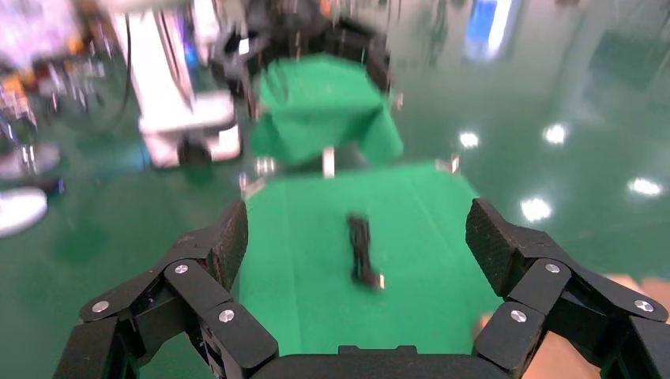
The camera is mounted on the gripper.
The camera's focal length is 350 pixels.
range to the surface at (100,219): 1.72 metres
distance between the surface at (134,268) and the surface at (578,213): 2.04 metres
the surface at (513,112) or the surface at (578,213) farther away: The surface at (513,112)
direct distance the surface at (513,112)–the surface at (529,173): 0.72 metres
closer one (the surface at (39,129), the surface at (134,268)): The surface at (134,268)
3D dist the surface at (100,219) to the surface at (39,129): 1.34 metres
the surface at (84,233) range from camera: 1.65 metres
